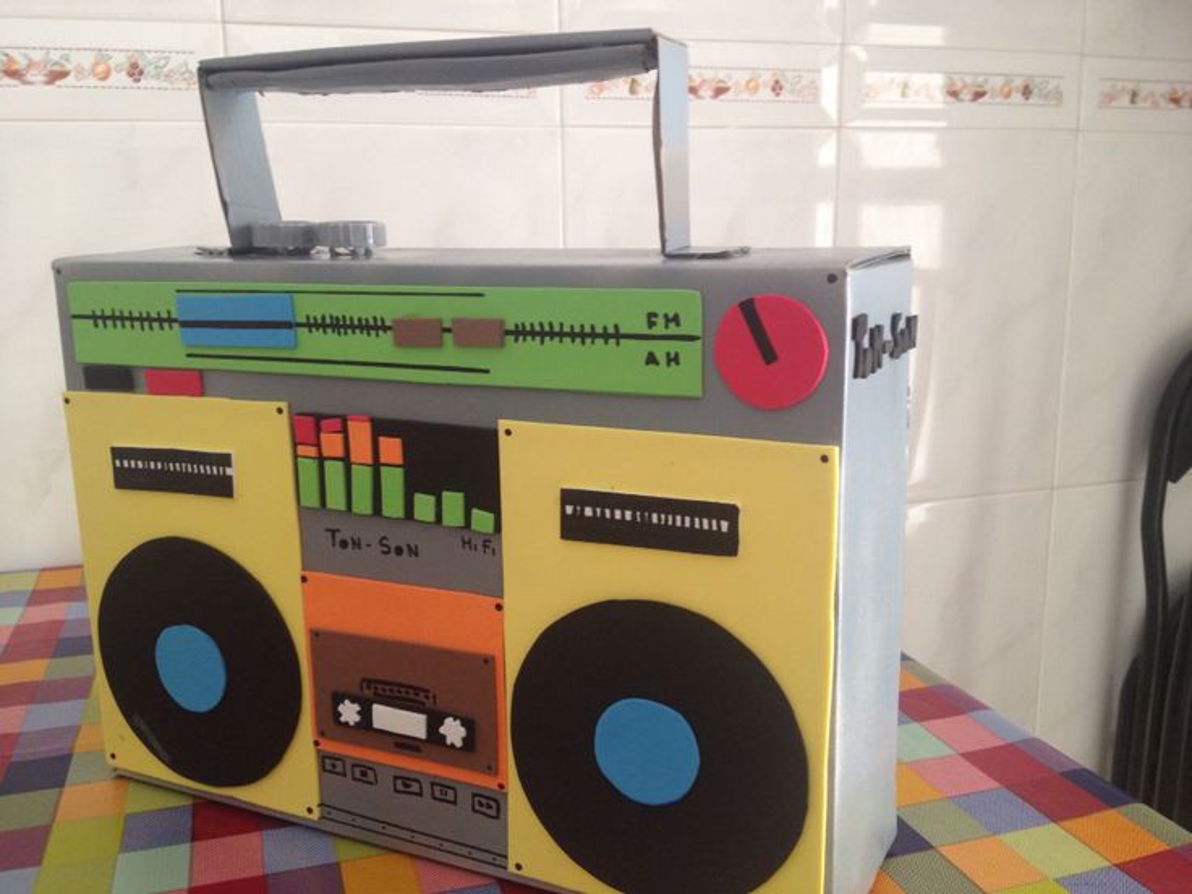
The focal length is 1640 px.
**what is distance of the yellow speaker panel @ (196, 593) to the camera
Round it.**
0.94 metres

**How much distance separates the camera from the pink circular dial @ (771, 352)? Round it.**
0.78 metres

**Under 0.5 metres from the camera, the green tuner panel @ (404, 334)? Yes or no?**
no

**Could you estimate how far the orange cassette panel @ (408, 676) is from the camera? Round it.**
0.90 metres

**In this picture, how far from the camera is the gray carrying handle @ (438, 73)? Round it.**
0.88 metres

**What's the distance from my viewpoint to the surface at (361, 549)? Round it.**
0.90 metres

